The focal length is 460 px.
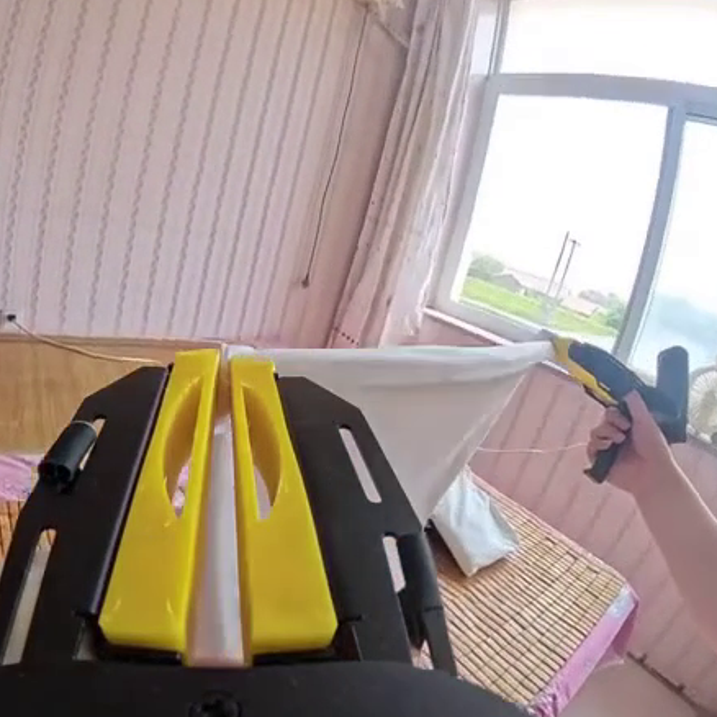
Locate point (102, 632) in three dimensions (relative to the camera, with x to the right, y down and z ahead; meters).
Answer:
(-0.036, 0.042, 0.054)

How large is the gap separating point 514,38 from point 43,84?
2.529 meters

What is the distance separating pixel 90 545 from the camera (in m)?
0.061

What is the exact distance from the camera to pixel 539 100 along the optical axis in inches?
88.81

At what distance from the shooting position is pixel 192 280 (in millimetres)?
1963

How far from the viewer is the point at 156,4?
4.679 ft

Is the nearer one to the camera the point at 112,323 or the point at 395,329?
the point at 112,323

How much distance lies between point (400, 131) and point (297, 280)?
1011 mm

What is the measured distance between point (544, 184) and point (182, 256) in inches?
73.01

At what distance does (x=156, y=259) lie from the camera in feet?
5.941

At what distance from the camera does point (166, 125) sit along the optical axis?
64.90 inches

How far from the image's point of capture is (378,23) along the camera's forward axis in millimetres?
2212

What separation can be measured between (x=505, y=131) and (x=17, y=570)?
9.300 ft

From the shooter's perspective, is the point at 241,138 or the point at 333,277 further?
the point at 333,277

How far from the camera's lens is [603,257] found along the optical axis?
6.732 feet

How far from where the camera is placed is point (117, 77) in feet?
4.720

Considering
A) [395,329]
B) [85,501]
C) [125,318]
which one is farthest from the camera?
[395,329]

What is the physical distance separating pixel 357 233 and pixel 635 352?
153.7cm

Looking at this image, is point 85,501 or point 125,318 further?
point 125,318

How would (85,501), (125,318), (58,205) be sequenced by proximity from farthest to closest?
(125,318) > (58,205) > (85,501)

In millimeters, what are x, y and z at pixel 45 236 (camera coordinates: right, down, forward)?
(-1187, -485, 1452)

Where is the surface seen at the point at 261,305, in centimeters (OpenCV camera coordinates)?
(-48.2, -26.8, 225.7)

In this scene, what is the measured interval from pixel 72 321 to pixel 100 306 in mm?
135
